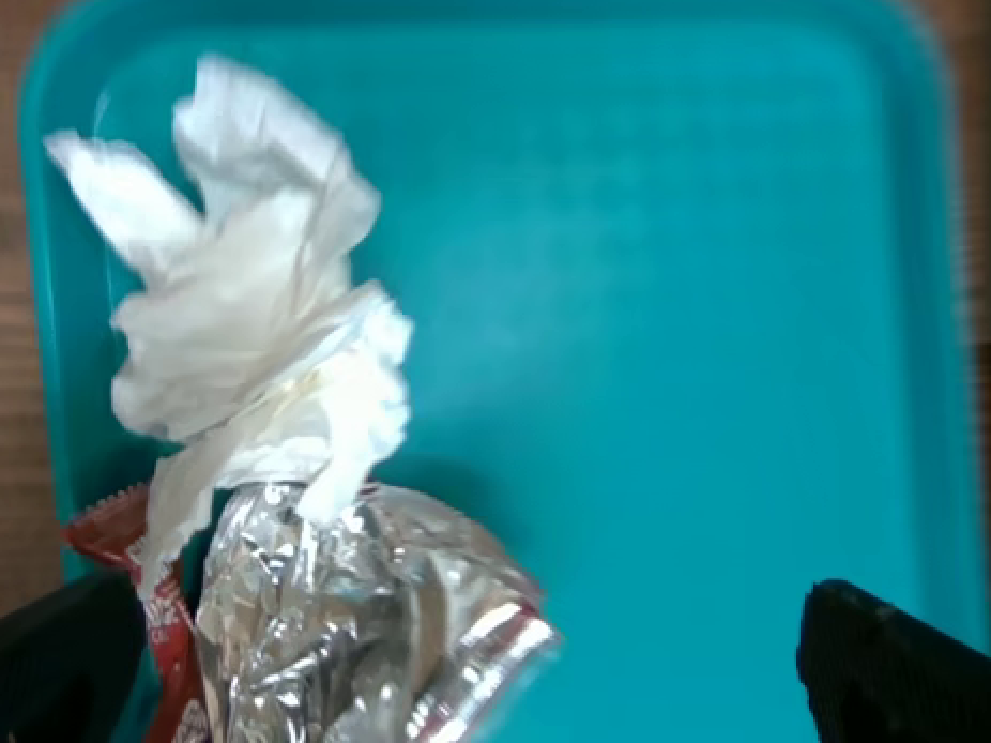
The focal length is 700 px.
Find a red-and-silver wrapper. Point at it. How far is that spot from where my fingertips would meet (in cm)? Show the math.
Where the fingertips would meet: pixel (467, 606), depth ≈ 9.5 cm
Red-and-silver wrapper: pixel (373, 628), depth ≈ 19.8 cm
Ahead = object depth − fingertip depth = 19.8 − 9.5 = 10.3 cm
Right of the fingertips ≈ -2.8 cm
Down from the fingertips ≈ 4.3 cm
Straight-line distance = √(ahead² + right² + down²) = √(10.3² + (-2.8)² + 4.3²) = 11.5 cm
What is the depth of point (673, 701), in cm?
24.7
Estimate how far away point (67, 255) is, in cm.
20.1
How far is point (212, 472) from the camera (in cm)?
17.5
